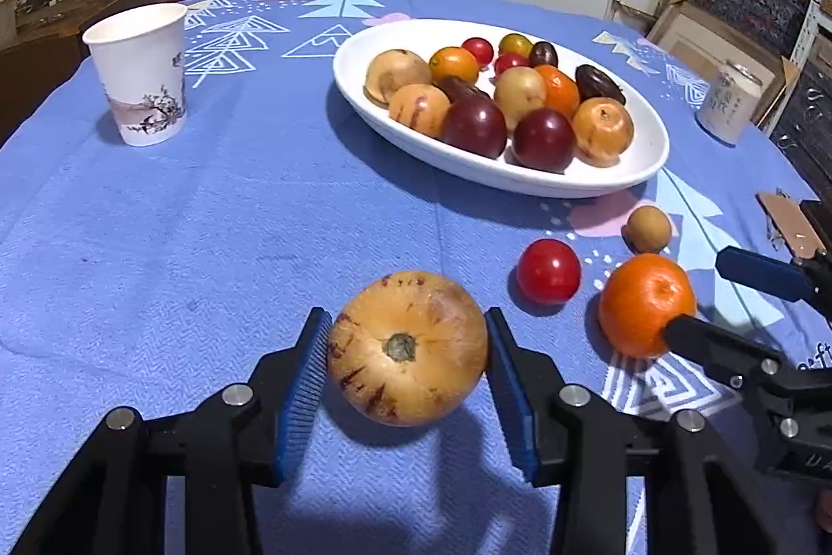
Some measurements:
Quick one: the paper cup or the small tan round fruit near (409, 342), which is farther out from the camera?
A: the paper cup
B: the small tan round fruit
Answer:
A
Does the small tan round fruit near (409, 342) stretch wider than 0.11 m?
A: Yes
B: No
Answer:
B
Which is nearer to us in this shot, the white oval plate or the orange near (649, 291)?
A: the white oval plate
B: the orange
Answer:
B
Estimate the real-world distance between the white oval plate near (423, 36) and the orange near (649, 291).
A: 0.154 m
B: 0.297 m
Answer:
B
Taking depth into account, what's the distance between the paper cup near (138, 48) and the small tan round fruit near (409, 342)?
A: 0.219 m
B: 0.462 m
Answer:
A
